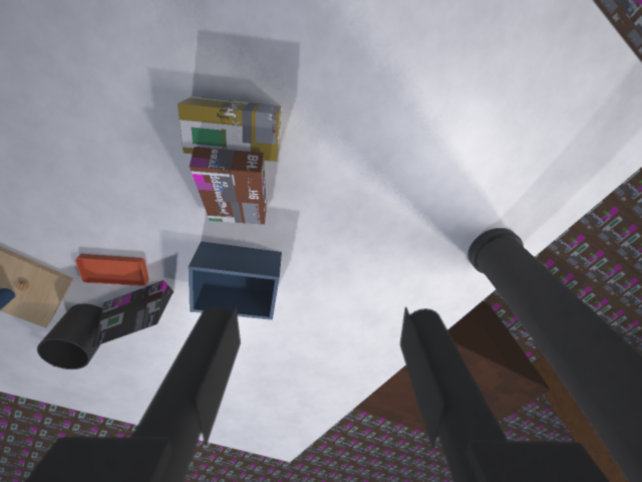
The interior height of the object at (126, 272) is 0.011 m.
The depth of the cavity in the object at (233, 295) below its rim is 0.065 m.
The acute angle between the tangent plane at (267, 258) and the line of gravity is 0°.
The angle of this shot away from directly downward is 32°.
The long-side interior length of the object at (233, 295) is 0.125 m.
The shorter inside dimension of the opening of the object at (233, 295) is 0.083 m.
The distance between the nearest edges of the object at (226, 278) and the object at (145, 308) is 0.054 m.
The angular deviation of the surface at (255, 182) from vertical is 59°.
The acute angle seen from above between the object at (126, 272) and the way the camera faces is 78°.
